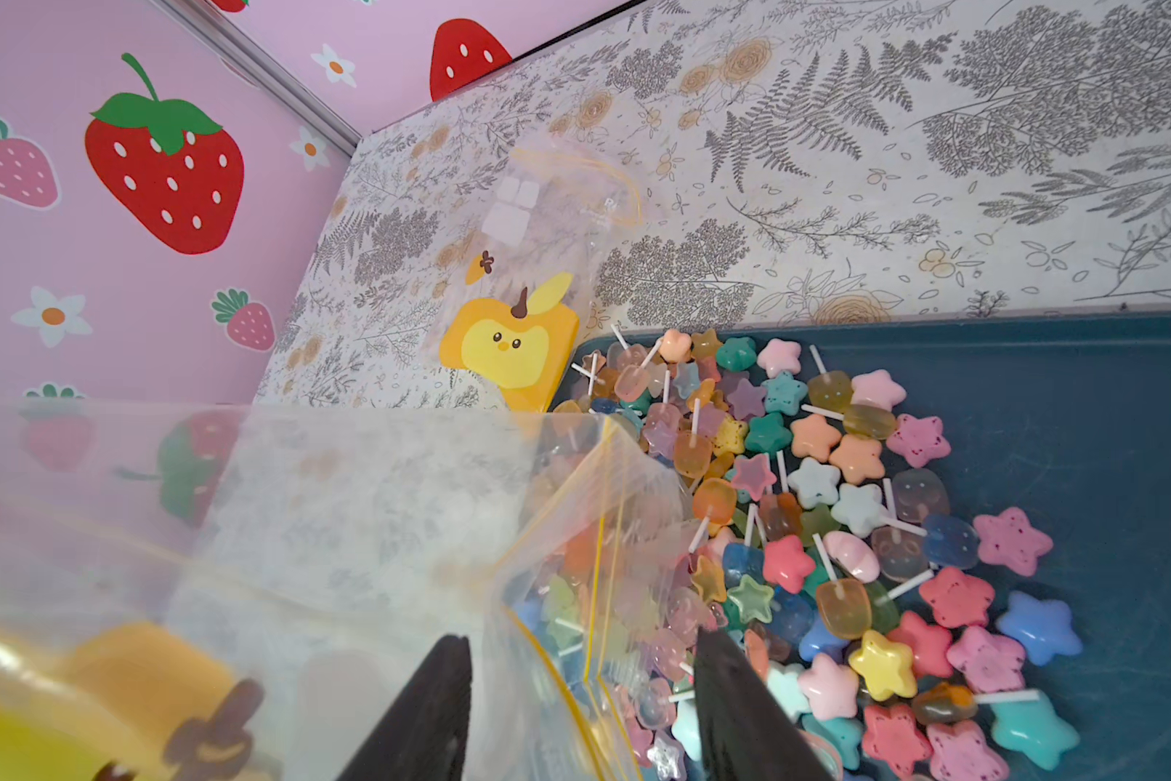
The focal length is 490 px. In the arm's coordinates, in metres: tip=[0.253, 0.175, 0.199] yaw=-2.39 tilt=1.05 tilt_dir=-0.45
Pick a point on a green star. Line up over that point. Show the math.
Green star: at (755, 594)
Spot straight below the gripper: (779, 667)
Gap right in the image ≈ -0.005 m
Gap up in the image ≈ 0.028 m
Image right, in the arm's axes = (cos(yaw), sin(yaw)) = (cos(-2.39), sin(-2.39)) = (-0.731, -0.683)
Image up, in the arm's axes = (-sin(yaw), cos(yaw)) = (0.683, -0.731)
Move = gap right · image right + gap up · image up = -0.005 · (-0.731, -0.683) + 0.028 · (0.683, -0.731) = (0.023, -0.017) m
New position = tip + move = (0.253, 0.175) + (0.023, -0.017) = (0.276, 0.158) m
Distance to move = √(0.023² + (-0.017)²) = 0.029 m
Lined up before moving (within 0.02 m)? 0.029 ≥ 0.02, so no
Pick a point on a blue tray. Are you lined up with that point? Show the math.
Blue tray: at (1118, 427)
Spot straight below the gripper: (779, 667)
Gap right in the image ≈ 0.144 m
Gap up in the image ≈ 0.081 m
Image right, in the arm's axes = (cos(yaw), sin(yaw)) = (cos(-2.39), sin(-2.39)) = (-0.731, -0.683)
Image up, in the arm's axes = (-sin(yaw), cos(yaw)) = (0.683, -0.731)
Move = gap right · image right + gap up · image up = 0.144 · (-0.731, -0.683) + 0.081 · (0.683, -0.731) = (-0.050, -0.158) m
New position = tip + move = (0.253, 0.175) + (-0.050, -0.158) = (0.203, 0.017) m
Distance to move = √((-0.050)² + (-0.158)²) = 0.166 m
Lined up (within 0.02 m)? 0.166 ≥ 0.02, so no
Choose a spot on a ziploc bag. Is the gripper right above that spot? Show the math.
Ziploc bag: at (570, 203)
Spot straight below the gripper: (779, 667)
Gap right in the image ≈ -0.122 m
Gap up in the image ≈ 0.338 m
Image right, in the arm's axes = (cos(yaw), sin(yaw)) = (cos(-2.39), sin(-2.39)) = (-0.731, -0.683)
Image up, in the arm's axes = (-sin(yaw), cos(yaw)) = (0.683, -0.731)
Move = gap right · image right + gap up · image up = -0.122 · (-0.731, -0.683) + 0.338 · (0.683, -0.731) = (0.320, -0.164) m
New position = tip + move = (0.253, 0.175) + (0.320, -0.164) = (0.573, 0.011) m
Distance to move = √(0.320² + (-0.164)²) = 0.360 m
Lined up (within 0.02 m)? 0.360 ≥ 0.02, so no
